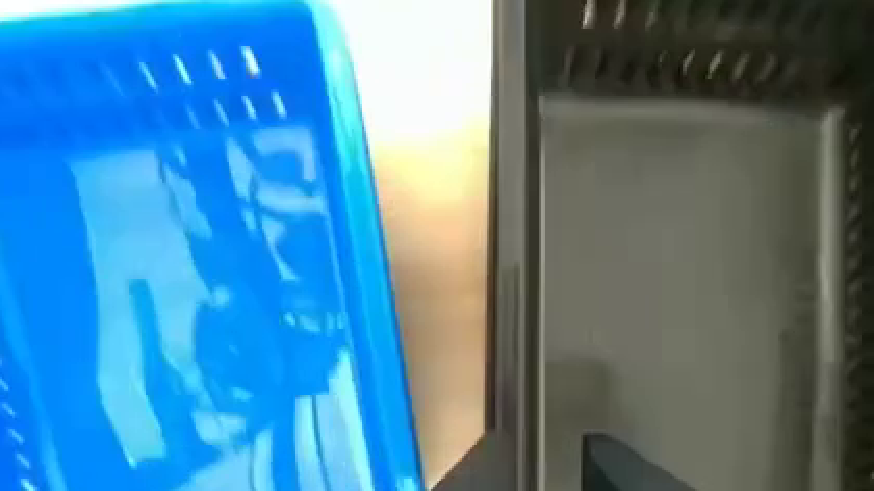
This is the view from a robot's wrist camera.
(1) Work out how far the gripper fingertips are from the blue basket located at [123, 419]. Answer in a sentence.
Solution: It's 14.3 cm.
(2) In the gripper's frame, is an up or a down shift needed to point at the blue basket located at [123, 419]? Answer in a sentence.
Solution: Go down.
